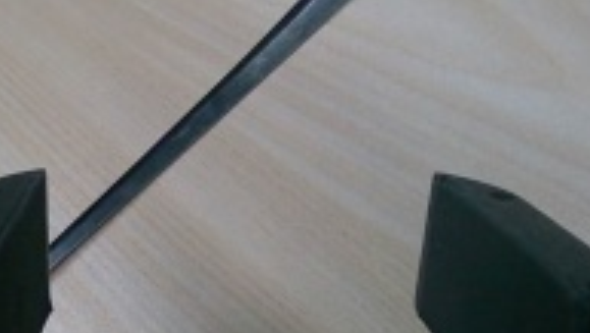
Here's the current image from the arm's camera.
Of the point at (542,62) and the point at (25,236), the more remote from the camera is the point at (542,62).
The image puts the point at (99,102) at a depth of 7 inches.
The camera's distance to the point at (478,255) comes out to 4 inches.
Seen from the camera, the point at (117,160) lies at a depth of 6 inches.
Measured point to point, the point at (25,236) and the point at (542,62) are 5 inches apart.
